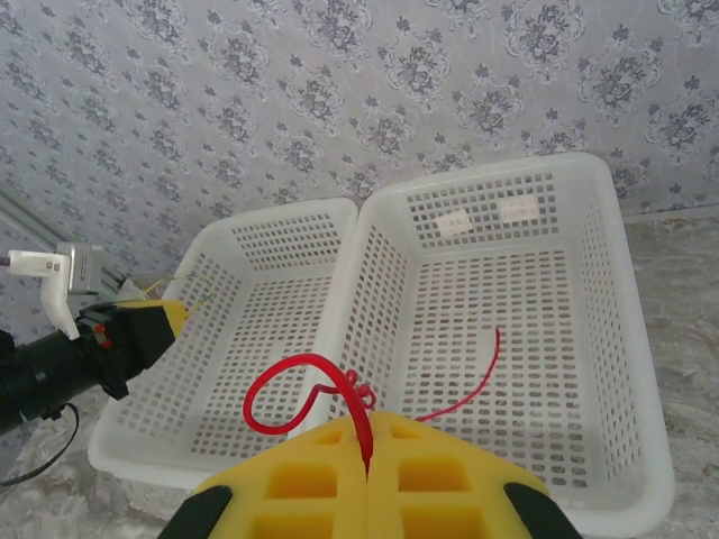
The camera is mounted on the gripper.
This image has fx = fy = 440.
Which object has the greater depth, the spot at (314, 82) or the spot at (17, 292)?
The spot at (17, 292)
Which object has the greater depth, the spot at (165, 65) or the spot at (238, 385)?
The spot at (238, 385)
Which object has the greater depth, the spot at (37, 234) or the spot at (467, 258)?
The spot at (37, 234)
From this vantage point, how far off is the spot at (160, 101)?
About 51.9 cm
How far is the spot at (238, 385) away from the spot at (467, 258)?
About 33.4 cm
